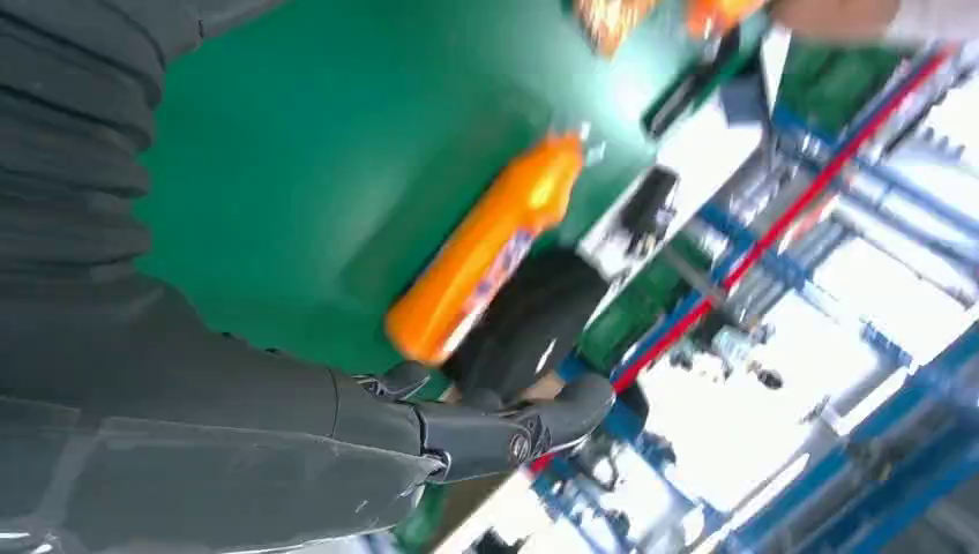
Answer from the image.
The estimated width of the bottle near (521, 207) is 71 millimetres.
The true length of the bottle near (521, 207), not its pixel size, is 284 millimetres.
